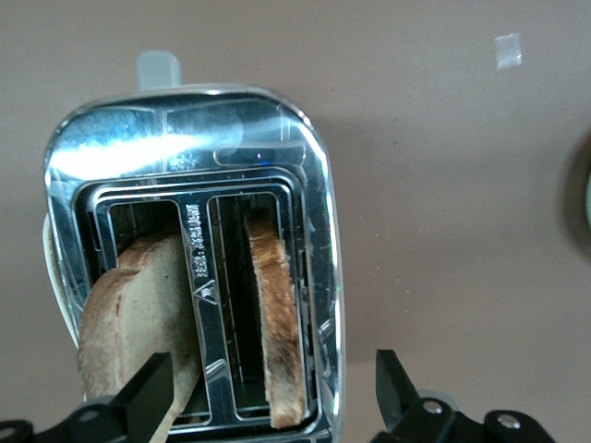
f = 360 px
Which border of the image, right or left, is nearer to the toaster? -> left
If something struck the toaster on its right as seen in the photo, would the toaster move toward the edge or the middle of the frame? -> the edge
